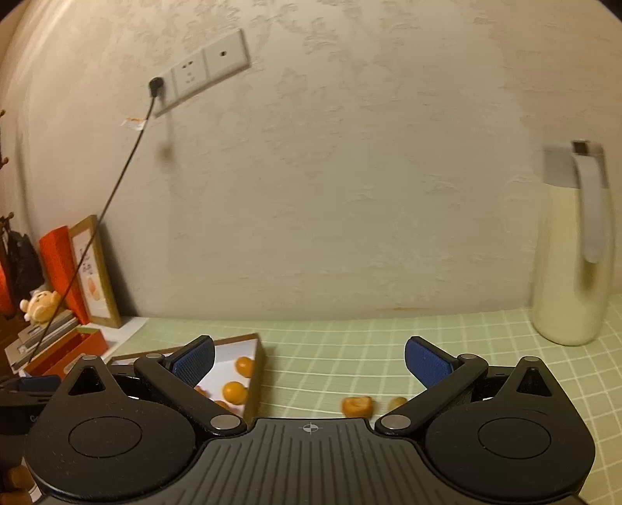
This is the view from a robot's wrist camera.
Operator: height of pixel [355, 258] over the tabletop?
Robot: Its height is 4.1 in.
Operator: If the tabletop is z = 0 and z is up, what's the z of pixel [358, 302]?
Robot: It's 0.8 in up.
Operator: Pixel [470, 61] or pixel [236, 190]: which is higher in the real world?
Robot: Pixel [470, 61] is higher.
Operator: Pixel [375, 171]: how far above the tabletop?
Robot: It's 9.6 in up.
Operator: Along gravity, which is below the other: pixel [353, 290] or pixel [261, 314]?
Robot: Pixel [261, 314] is lower.
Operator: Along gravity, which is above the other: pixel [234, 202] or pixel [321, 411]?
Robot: Pixel [234, 202] is higher.
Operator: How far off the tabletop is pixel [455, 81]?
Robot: It's 14.5 in up.
